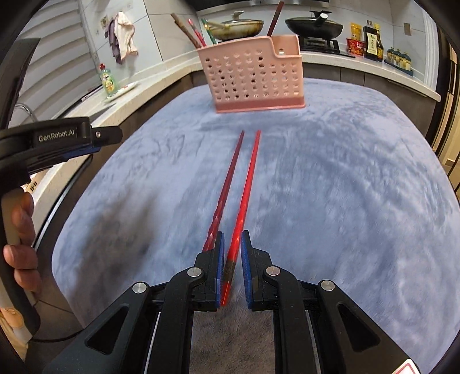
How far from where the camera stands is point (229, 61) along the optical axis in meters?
0.251

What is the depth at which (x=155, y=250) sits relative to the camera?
0.556 ft

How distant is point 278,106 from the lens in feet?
0.993

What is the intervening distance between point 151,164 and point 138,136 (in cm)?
16.0

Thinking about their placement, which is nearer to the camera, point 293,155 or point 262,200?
point 262,200

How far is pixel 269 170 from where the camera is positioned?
20.5 cm

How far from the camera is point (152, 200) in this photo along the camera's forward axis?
21.8 cm

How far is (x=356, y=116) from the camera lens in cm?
25.0

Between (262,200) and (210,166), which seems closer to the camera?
(262,200)

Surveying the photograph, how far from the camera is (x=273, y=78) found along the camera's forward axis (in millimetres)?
265

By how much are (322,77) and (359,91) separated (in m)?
0.317

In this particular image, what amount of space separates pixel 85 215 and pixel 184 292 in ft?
0.951

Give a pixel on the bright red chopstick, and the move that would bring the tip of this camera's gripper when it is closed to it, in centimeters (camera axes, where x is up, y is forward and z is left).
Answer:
(248, 178), offset (5.3, 7.5, -1.9)

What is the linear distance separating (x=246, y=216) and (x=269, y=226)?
25 mm

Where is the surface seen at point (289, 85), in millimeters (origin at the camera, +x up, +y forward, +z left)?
(195, 266, -106)

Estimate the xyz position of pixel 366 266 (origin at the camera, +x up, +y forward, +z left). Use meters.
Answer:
(-0.063, 0.110, -0.116)

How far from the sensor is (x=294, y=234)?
15.0 centimetres

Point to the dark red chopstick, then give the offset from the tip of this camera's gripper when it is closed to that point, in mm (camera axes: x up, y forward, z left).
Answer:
[230,178], offset (54, 81, 2)

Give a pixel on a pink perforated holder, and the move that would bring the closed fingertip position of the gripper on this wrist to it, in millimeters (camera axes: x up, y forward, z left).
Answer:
[253, 77], offset (241, 137, -38)

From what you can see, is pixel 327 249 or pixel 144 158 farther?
pixel 144 158
